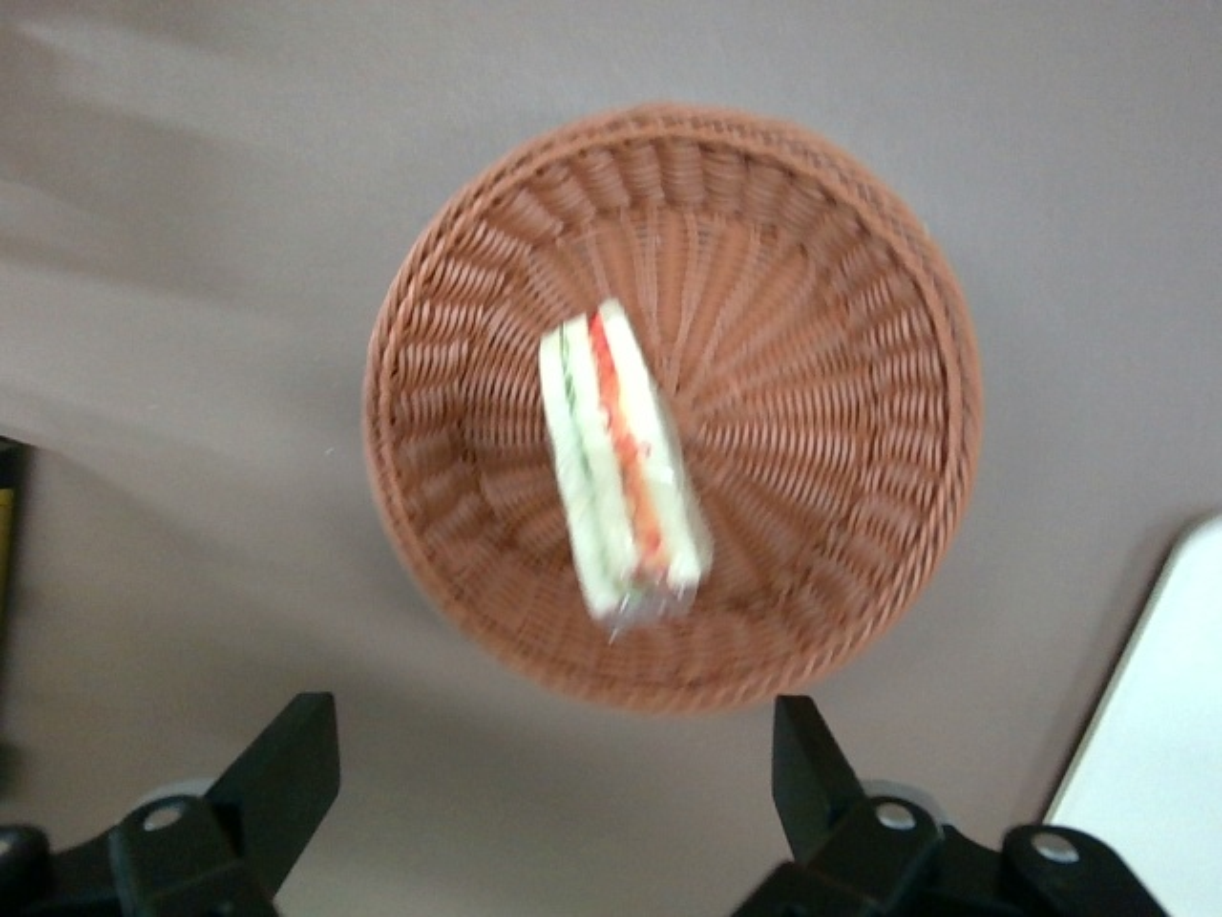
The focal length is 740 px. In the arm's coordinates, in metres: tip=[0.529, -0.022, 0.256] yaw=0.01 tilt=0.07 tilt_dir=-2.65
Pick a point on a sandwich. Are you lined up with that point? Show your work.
Sandwich: at (621, 469)
Spot straight below the gripper: (606, 528)
Error right in the image ~ 0.005 m
Error up in the image ~ 0.022 m
Image right, in the arm's axes = (cos(yaw), sin(yaw)) = (cos(0.01), sin(0.01)) = (1.000, 0.010)
Image up, in the arm's axes = (-sin(yaw), cos(yaw)) = (-0.010, 1.000)
Move = error right * image right + error up * image up = 0.005 * (1.000, 0.010) + 0.022 * (-0.010, 1.000) = (0.005, 0.022) m
Goal = tip + move = (0.529, -0.022) + (0.005, 0.022) = (0.534, 0.000) m
Distance to move = sqrt(0.005**2 + 0.022**2) = 0.023 m
Lined up (within 0.02 m)? 0.023 >= 0.02, so no
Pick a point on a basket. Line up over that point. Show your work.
Basket: at (841, 344)
Spot straight below the gripper: (606, 528)
Error right in the image ~ 0.114 m
Error up in the image ~ 0.070 m
Image right, in the arm's axes = (cos(yaw), sin(yaw)) = (cos(0.01), sin(0.01)) = (1.000, 0.010)
Image up, in the arm's axes = (-sin(yaw), cos(yaw)) = (-0.010, 1.000)
Move = error right * image right + error up * image up = 0.114 * (1.000, 0.010) + 0.070 * (-0.010, 1.000) = (0.113, 0.071) m
Goal = tip + move = (0.529, -0.022) + (0.113, 0.071) = (0.642, 0.049) m
Distance to move = sqrt(0.113**2 + 0.071**2) = 0.133 m
Lined up already (within 0.02 m)? 0.133 >= 0.02, so no
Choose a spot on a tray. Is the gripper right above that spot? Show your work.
Tray: at (1169, 767)
Spot straight below the gripper: (606, 528)
Error right in the image ~ 0.320 m
Error up in the image ~ -0.177 m
Image right, in the arm's axes = (cos(yaw), sin(yaw)) = (cos(0.01), sin(0.01)) = (1.000, 0.010)
Image up, in the arm's axes = (-sin(yaw), cos(yaw)) = (-0.010, 1.000)
Move = error right * image right + error up * image up = 0.320 * (1.000, 0.010) + (-0.177) * (-0.010, 1.000) = (0.322, -0.174) m
Goal = tip + move = (0.529, -0.022) + (0.322, -0.174) = (0.851, -0.196) m
Distance to move = sqrt(0.322**2 + (-0.174)**2) = 0.366 m
Lined up (within 0.02 m)? 0.366 >= 0.02, so no
